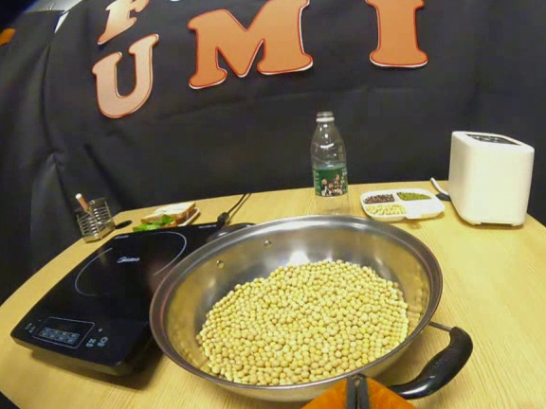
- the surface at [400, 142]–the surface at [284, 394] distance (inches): 30.0
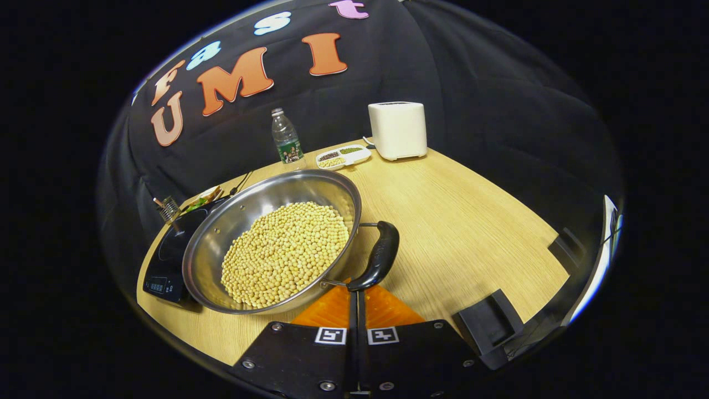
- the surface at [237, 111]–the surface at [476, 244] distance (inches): 33.8
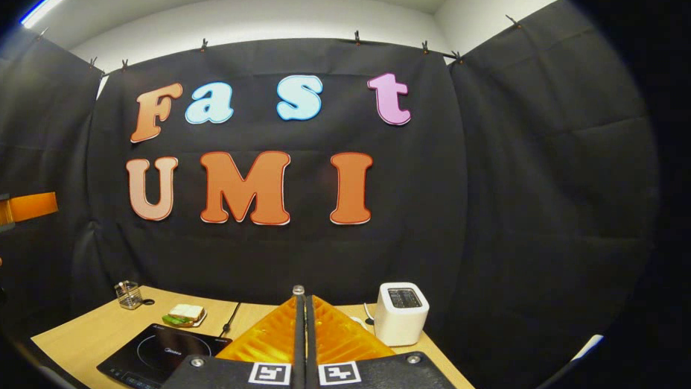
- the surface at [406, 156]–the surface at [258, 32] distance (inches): 46.5
